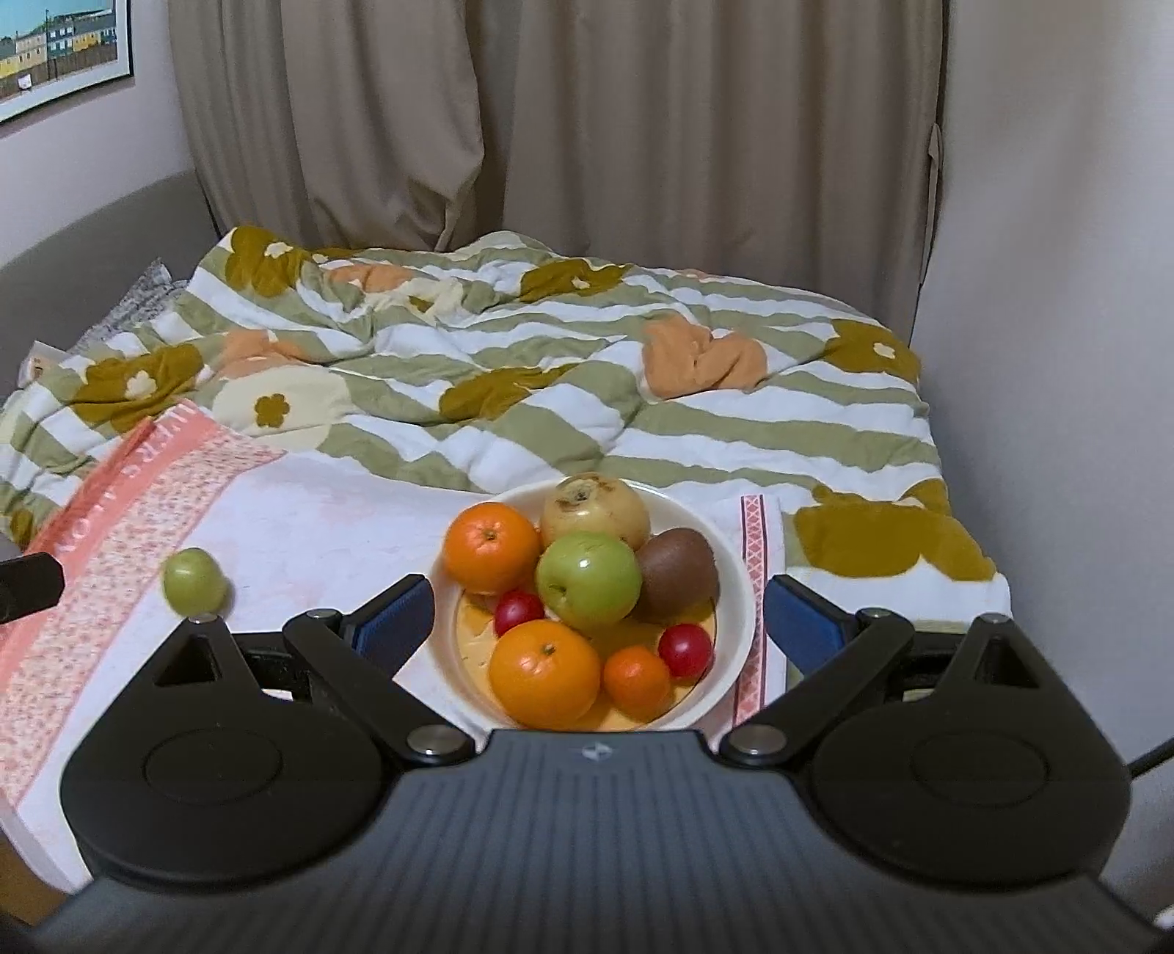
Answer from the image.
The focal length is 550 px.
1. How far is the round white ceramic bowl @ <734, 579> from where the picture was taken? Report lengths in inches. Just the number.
12.8
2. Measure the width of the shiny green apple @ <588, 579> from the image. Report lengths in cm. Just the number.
5.5
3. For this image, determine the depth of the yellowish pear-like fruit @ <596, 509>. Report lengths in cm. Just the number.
32.4
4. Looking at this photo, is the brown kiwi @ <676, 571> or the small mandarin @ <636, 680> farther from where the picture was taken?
brown kiwi
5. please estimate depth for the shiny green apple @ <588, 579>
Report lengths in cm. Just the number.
27.1
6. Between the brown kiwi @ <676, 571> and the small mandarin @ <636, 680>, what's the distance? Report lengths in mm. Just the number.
70
